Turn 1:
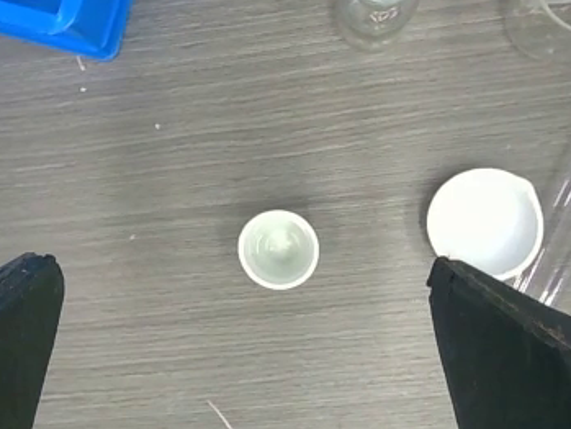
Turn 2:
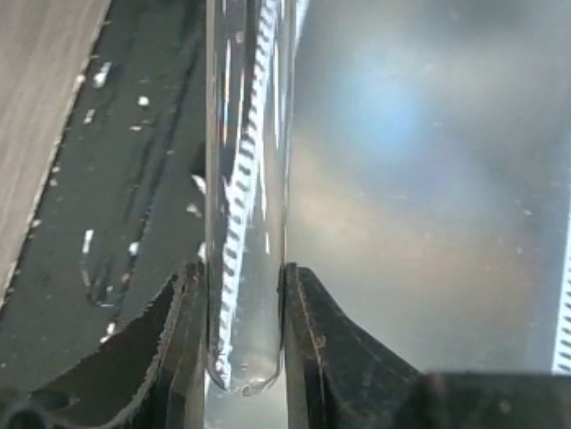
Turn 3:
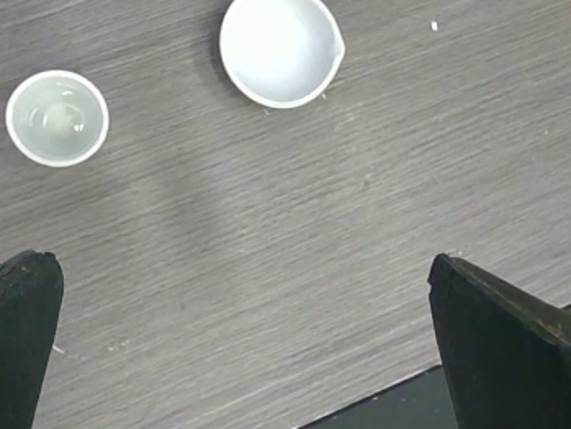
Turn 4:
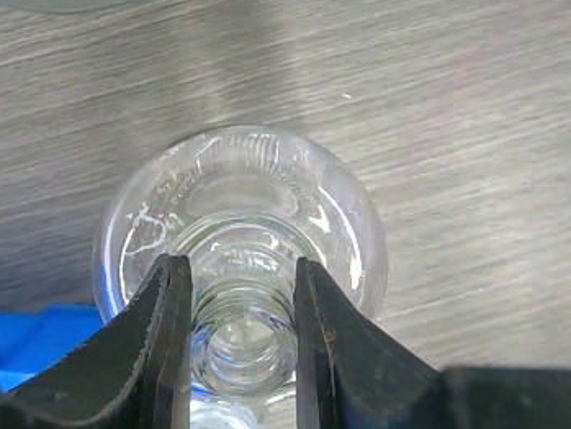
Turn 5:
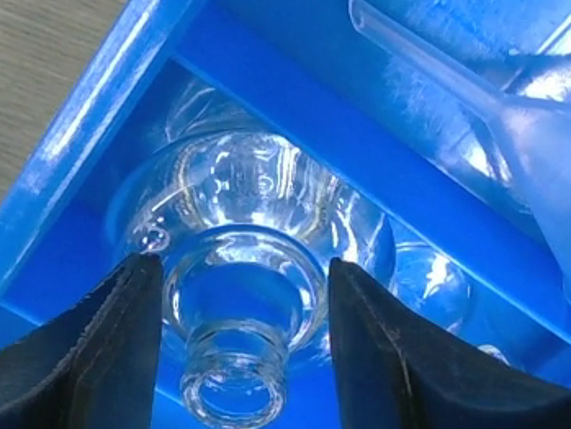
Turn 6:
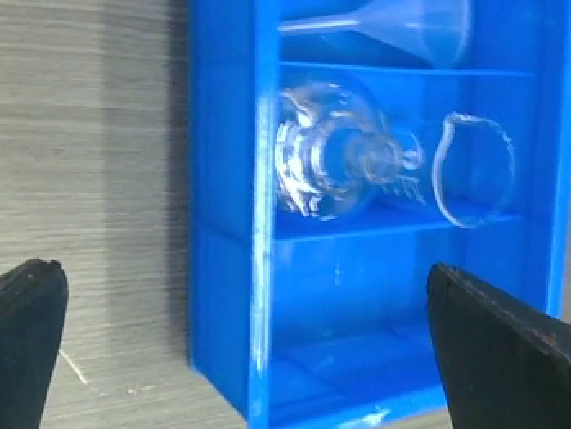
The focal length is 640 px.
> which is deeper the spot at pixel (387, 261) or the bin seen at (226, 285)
The spot at pixel (387, 261).
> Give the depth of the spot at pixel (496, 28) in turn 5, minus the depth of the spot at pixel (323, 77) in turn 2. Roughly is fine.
-272 mm.
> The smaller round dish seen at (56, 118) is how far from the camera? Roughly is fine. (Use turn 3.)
308 mm.
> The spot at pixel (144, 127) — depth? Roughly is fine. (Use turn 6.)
323 mm.
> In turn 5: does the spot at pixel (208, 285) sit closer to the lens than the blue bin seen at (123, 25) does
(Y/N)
N.
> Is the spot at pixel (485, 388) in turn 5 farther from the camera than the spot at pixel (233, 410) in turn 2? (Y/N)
N.
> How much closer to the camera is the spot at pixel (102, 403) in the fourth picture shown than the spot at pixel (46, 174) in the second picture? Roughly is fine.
274 mm.
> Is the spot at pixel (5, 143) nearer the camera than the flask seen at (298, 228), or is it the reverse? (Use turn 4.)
The flask seen at (298, 228).
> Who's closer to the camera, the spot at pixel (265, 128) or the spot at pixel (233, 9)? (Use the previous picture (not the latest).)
The spot at pixel (265, 128).
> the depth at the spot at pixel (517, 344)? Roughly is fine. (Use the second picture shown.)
564 mm.
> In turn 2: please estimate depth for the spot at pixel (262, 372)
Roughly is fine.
134 mm.
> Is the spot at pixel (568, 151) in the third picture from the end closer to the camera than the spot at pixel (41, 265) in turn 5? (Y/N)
N.
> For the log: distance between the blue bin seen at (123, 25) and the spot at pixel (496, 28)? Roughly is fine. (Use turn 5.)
122 mm.
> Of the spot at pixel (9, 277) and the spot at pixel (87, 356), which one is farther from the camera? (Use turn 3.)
The spot at pixel (87, 356).
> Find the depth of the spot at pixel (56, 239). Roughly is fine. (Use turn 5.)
189 mm.
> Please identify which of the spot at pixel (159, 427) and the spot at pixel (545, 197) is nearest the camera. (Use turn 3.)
The spot at pixel (159, 427).
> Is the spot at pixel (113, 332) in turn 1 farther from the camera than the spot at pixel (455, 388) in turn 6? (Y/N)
Y.
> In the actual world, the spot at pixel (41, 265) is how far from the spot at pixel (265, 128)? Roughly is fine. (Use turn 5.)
75 mm.
